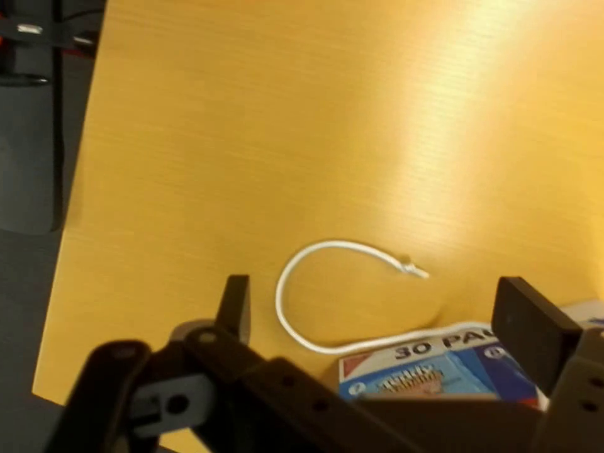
The camera's distance to the spot at pixel <573, 144> comes out to 0.380 meters.
The spot at pixel <158, 149> lies at roughly 0.420 meters from the camera.
A straight line from the spot at pixel <392, 150> to the spot at pixel <158, 149> would be 0.211 meters long.
The distance from the camera to the spot at pixel <392, 287> is 0.430 meters.
The range from the camera to the spot at pixel <278, 152> is 0.408 meters.
